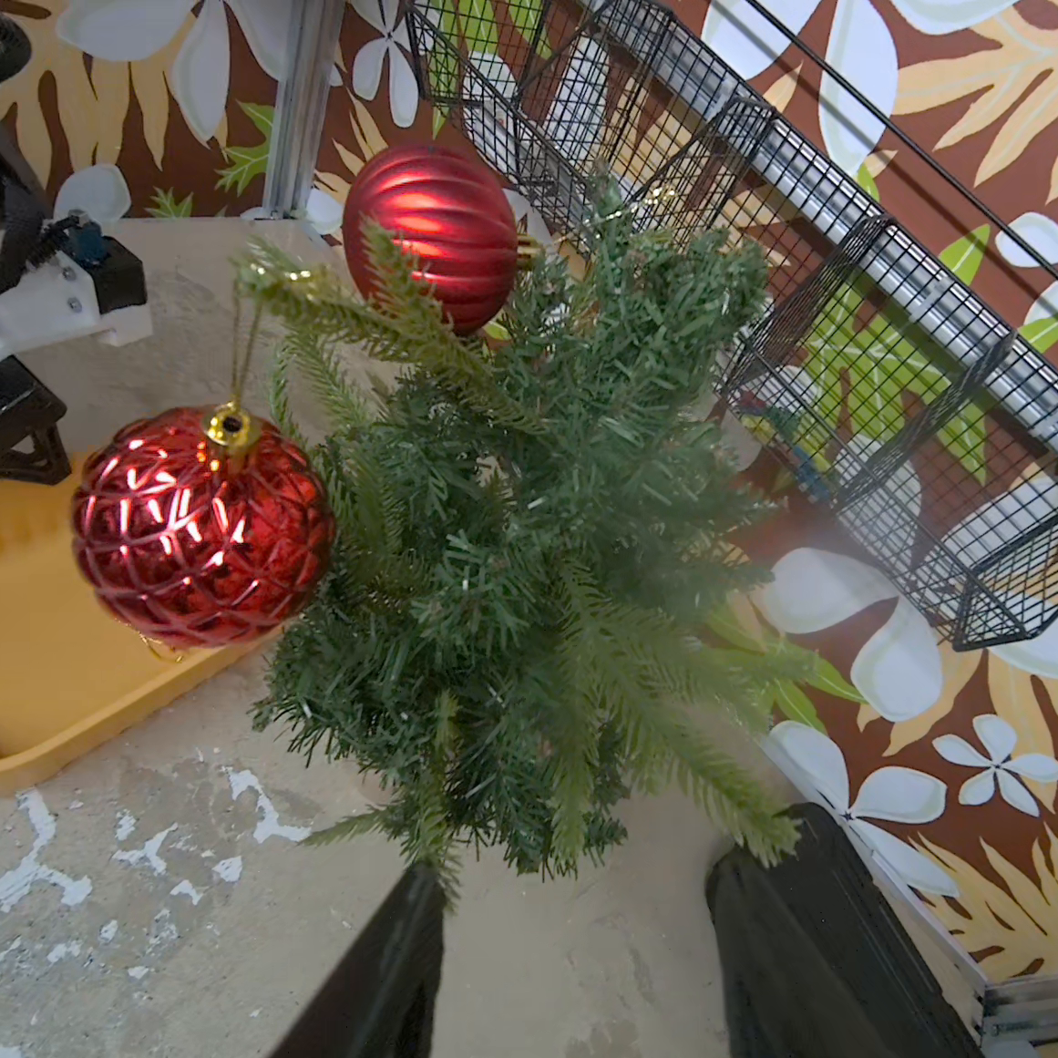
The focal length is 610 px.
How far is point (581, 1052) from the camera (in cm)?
41.0
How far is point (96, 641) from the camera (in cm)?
40.4
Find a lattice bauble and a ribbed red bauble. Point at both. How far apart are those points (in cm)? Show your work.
Lattice bauble: pixel (200, 529), depth ≈ 13.2 cm
Ribbed red bauble: pixel (434, 231), depth ≈ 18.5 cm
Difference across the image ≈ 9.3 cm
Depth difference = 18.5 − 13.2 = 5.3 cm
Distance = √(difference across the image² + depth difference²) = √(9.3² + 5.3²) = 10.7 cm
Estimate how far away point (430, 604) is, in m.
0.186
